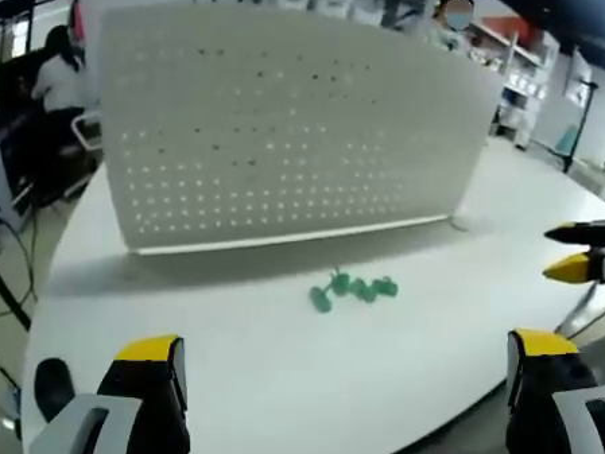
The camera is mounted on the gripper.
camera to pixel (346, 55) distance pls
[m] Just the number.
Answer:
0.342
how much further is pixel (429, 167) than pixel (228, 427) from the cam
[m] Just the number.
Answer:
0.271
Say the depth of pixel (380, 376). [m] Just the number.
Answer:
0.318
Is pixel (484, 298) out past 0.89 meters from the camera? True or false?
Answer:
false
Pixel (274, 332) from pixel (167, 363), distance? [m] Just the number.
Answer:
0.287
